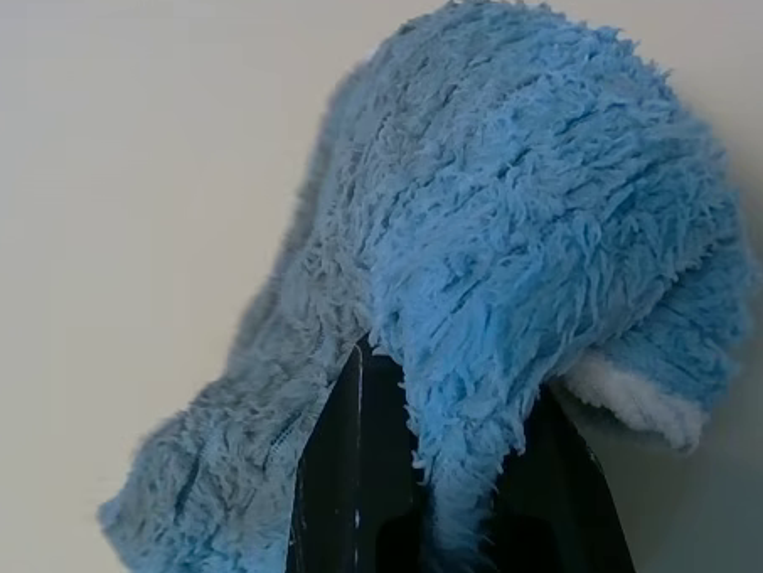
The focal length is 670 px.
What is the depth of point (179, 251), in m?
0.185
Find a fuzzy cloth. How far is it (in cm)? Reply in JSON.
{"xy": [526, 267], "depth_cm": 8.6}
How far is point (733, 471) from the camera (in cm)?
13.9
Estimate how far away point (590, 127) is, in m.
0.093
